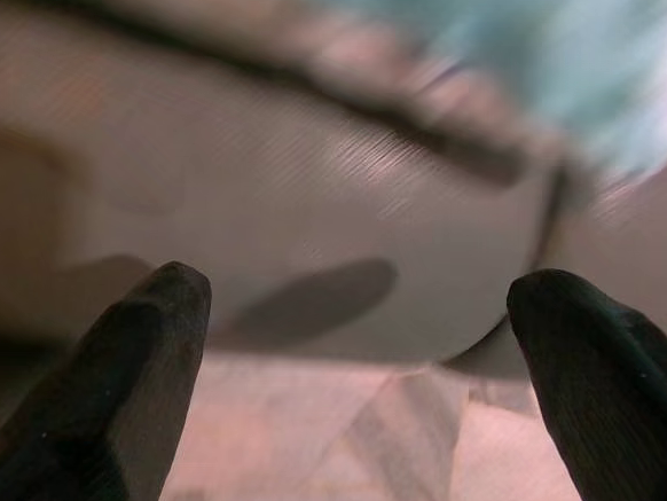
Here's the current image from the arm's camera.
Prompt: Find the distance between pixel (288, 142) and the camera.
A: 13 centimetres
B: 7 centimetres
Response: A

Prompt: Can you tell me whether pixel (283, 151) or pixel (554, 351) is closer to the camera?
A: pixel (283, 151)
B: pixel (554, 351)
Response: B

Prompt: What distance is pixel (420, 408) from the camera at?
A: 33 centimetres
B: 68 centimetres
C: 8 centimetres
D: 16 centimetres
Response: B

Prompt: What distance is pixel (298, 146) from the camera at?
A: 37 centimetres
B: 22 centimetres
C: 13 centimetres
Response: C

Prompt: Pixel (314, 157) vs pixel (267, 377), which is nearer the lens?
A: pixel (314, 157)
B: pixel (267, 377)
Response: A

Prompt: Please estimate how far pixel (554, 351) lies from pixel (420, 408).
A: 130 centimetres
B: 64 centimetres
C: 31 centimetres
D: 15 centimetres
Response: B

